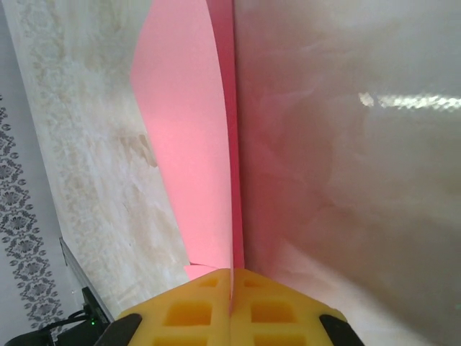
**sideways offset the pink paper sheet at <176, 79> vs gripper**
About 0.026 m to the left.

